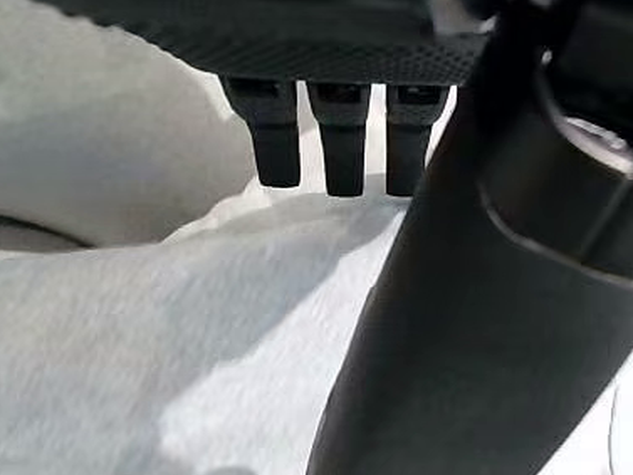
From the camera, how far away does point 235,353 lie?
0.558ft

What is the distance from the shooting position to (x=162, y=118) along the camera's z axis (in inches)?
8.42

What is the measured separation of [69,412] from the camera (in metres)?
0.164

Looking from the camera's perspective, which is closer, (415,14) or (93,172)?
(415,14)

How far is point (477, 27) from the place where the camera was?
0.200 feet

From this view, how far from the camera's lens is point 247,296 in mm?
174

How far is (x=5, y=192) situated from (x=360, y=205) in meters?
0.133

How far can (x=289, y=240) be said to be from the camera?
0.600 feet

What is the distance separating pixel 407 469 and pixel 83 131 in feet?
0.599

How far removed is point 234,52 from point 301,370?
0.117 meters

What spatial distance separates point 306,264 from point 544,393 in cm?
12.4

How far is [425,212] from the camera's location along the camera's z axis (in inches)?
2.36

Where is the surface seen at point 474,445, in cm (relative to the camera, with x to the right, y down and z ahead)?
(2.1, 2.8, 6.6)

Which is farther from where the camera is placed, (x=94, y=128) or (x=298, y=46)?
(x=94, y=128)

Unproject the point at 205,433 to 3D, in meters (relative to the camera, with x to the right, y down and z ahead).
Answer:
(-0.034, 0.062, 0.164)

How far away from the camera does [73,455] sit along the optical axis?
163 millimetres

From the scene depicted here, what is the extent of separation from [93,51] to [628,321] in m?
0.191

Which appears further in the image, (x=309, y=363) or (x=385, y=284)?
(x=309, y=363)

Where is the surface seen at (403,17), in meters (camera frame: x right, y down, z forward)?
(0.011, -0.026, 0.061)

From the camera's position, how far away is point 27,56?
18.4cm

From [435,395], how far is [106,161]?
188mm
